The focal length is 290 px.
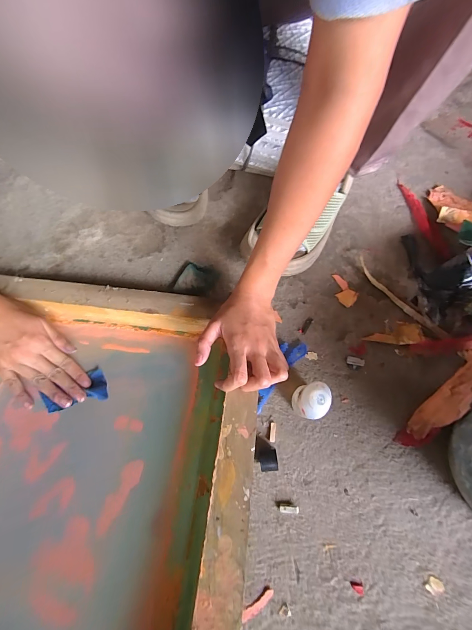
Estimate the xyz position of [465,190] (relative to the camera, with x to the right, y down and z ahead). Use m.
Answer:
(0.367, -0.199, 0.460)

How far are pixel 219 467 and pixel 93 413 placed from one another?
0.17 metres

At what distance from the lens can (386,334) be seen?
40.2cm

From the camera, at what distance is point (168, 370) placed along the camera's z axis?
1.202 ft

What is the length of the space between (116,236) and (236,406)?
0.33 meters

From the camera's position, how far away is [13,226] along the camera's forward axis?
0.47 m

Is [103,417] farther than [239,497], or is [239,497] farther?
[103,417]

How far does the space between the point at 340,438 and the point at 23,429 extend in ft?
1.24

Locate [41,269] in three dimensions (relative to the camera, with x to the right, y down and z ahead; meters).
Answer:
(-0.293, -0.068, 0.433)

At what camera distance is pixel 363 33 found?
17.9 cm

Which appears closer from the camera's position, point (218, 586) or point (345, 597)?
point (218, 586)

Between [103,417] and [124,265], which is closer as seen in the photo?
[103,417]

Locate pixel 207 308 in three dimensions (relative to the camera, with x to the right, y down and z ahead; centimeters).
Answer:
(-3.8, -0.8, 38.3)

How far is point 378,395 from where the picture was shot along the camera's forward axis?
0.38 metres

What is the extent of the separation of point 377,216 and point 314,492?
16.32 inches

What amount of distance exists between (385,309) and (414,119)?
0.757ft

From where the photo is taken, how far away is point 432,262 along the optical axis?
41.9 centimetres

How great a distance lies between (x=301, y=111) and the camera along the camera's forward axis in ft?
0.77

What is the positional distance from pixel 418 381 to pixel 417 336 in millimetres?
60

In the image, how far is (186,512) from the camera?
0.28 m

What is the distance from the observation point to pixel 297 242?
30.0 cm
